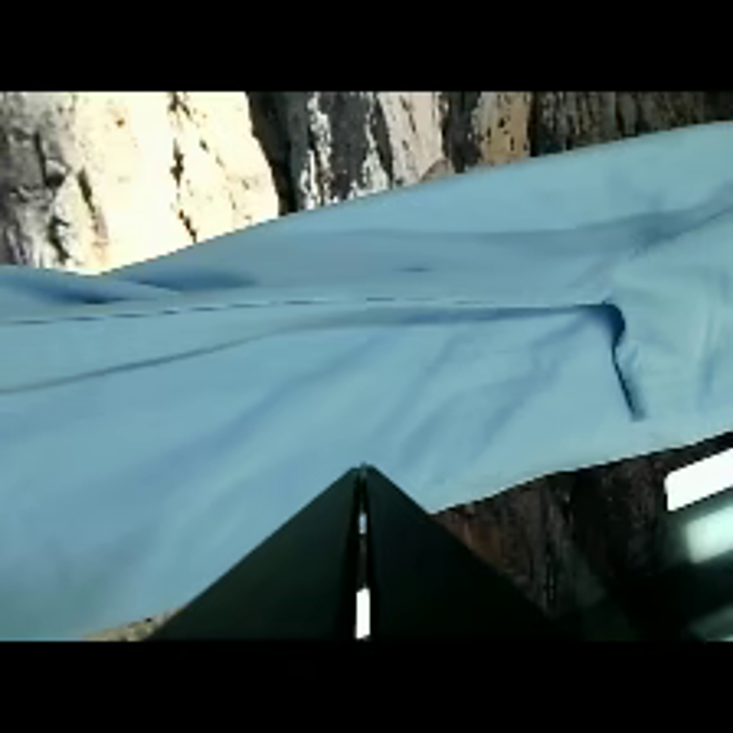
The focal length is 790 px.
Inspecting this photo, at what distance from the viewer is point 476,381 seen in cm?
38.8

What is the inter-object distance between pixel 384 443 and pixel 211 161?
0.152 m

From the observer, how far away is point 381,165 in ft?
1.256

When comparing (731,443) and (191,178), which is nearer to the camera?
(191,178)

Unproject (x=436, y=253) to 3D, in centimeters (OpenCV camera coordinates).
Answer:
(4.5, -6.0, 37.5)

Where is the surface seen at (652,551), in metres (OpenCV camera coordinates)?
(0.195, 0.109, 0.494)

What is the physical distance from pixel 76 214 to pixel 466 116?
195 millimetres

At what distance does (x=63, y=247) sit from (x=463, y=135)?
20.0 cm

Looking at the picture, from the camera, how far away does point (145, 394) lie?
1.103ft

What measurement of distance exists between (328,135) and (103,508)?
0.199 metres

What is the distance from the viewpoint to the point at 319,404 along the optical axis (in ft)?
1.181

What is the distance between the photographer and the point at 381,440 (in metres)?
0.372

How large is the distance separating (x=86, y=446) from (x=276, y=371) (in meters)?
0.087

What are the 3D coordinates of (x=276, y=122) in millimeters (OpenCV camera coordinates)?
(-30, -118, 360)

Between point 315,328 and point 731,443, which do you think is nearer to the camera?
point 315,328

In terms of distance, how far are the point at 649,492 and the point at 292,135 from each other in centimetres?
30.5

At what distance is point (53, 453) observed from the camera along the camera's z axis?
1.071 feet

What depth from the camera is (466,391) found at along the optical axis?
0.386m

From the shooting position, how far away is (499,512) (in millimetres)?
444

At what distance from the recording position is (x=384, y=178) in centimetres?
38.4

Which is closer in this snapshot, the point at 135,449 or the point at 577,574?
the point at 135,449
